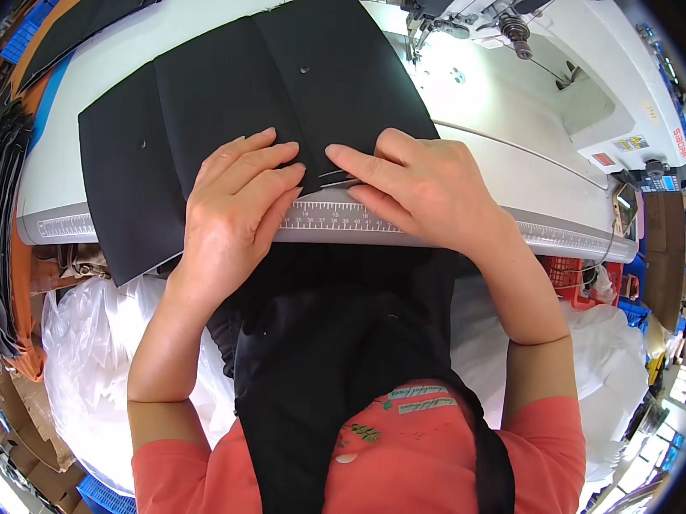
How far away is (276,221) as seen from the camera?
0.631 ft

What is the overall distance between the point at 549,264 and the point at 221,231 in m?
0.761

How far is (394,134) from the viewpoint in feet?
0.558

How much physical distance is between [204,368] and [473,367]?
1.744ft

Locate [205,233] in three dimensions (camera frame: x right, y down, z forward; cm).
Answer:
(-8.9, -1.6, 15.4)

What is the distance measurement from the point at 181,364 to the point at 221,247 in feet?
0.522

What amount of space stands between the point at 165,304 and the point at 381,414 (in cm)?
22.2

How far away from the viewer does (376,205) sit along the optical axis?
0.656 feet

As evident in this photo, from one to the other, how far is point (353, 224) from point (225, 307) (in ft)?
1.024

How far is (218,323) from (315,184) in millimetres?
351

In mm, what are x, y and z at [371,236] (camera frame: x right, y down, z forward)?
(28, -20, 252)

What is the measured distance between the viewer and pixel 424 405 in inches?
8.40

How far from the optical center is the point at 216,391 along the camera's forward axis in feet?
1.378

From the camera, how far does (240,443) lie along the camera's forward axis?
17.0cm

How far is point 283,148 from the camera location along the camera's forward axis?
0.186 meters

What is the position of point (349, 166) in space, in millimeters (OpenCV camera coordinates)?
(5, -67, 186)

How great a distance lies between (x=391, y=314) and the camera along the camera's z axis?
1.233 feet

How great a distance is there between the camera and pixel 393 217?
0.644 feet
